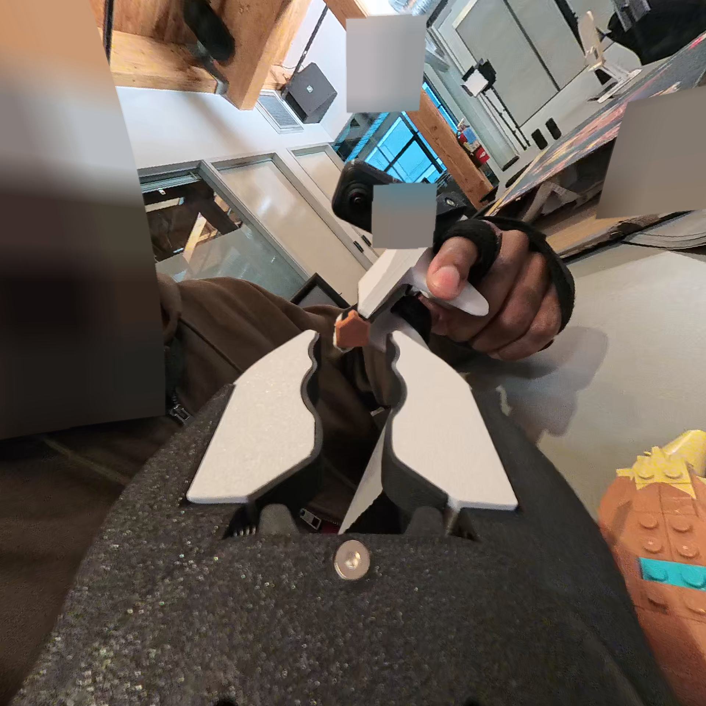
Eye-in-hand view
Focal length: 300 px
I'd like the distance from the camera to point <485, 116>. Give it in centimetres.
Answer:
Depth: 498.2 centimetres.
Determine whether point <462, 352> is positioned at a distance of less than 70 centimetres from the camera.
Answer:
Yes.
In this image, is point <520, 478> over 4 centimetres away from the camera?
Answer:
Yes.
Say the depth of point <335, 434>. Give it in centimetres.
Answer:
Estimated at 34.4 centimetres.
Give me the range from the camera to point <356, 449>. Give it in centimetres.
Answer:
Point <356, 449> sits about 35.0 centimetres away.
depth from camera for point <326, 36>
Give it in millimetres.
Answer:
Its depth is about 3453 millimetres.
